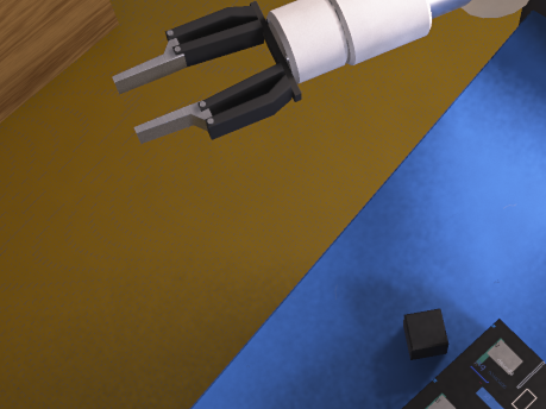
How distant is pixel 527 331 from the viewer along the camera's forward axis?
78.2 centimetres

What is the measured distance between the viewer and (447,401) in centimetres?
72.5

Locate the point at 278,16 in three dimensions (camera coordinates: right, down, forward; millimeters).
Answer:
(5, -143, 754)

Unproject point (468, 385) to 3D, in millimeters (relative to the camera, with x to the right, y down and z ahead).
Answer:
(144, 134, 729)

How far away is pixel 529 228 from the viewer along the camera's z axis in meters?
0.819

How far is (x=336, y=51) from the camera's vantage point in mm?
757

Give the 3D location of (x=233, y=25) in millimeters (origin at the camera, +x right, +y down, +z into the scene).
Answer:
(-31, -141, 786)

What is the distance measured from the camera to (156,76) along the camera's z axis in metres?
0.777

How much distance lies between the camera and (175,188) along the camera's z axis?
1.604 meters

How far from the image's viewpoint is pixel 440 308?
2.521ft

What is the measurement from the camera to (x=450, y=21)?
1.691m

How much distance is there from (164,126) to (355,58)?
6.12 inches

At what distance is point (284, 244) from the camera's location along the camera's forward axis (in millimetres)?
1544
